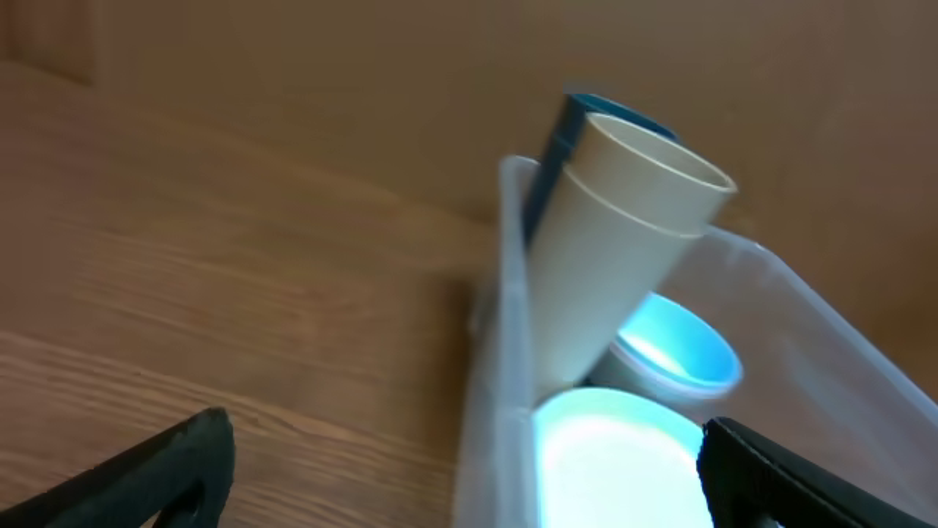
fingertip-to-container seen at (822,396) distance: 37 cm.
